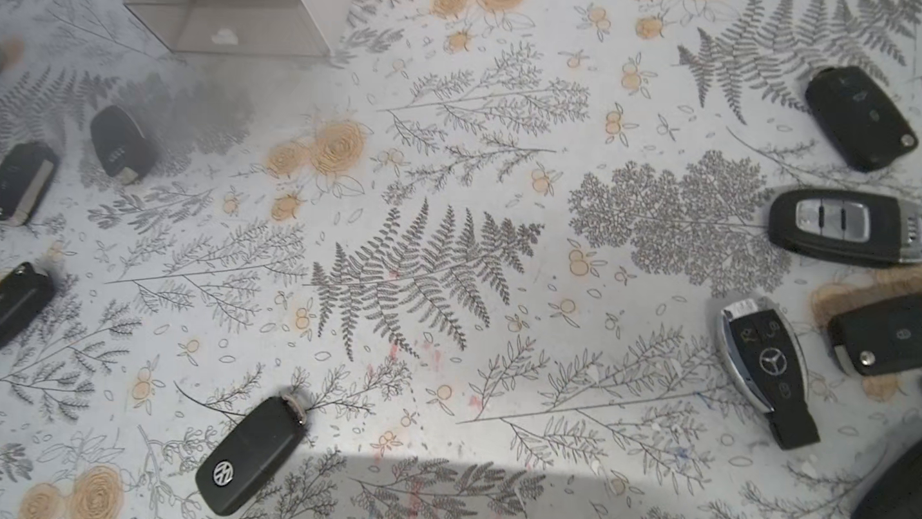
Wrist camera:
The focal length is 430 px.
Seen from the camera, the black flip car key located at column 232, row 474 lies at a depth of 0.25 m.
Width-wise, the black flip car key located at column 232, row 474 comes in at 0.03 m.
